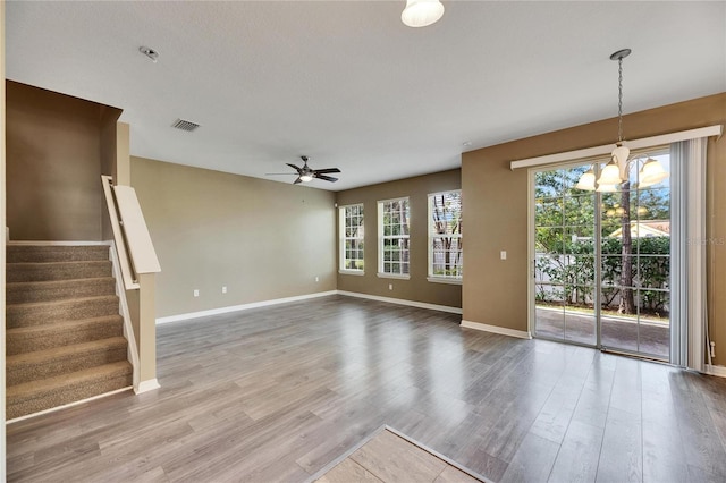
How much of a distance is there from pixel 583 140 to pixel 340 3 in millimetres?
3427

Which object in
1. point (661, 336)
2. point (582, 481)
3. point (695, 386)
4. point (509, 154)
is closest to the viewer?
point (582, 481)

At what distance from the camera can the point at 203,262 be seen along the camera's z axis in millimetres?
5484

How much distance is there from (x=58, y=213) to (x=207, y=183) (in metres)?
2.13

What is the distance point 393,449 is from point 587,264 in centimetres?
339

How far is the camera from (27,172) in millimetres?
3689

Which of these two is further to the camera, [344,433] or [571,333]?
[571,333]

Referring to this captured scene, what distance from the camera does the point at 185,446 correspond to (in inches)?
77.2

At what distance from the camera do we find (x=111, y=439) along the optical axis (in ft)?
6.69

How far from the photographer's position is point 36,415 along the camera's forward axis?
231 centimetres

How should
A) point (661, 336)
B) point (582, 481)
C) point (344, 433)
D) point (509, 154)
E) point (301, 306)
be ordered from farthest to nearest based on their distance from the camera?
point (301, 306), point (509, 154), point (661, 336), point (344, 433), point (582, 481)

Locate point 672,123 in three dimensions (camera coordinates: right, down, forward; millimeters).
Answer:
(3274, -1255, 3115)

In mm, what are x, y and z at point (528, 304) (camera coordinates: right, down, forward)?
(2282, 870, 4066)

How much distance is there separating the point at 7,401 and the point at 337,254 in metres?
6.15

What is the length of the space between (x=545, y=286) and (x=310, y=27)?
4080 millimetres

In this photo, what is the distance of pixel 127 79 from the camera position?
8.27 ft

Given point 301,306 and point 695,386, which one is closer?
point 695,386

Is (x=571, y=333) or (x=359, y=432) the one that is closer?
(x=359, y=432)

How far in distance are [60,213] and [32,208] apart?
0.26 meters

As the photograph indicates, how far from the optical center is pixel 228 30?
1.96 meters

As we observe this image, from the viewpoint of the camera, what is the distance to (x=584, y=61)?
7.65 ft

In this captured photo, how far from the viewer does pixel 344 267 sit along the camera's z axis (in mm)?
7902

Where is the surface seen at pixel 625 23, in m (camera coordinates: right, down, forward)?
(1.72, -1.43, 1.93)
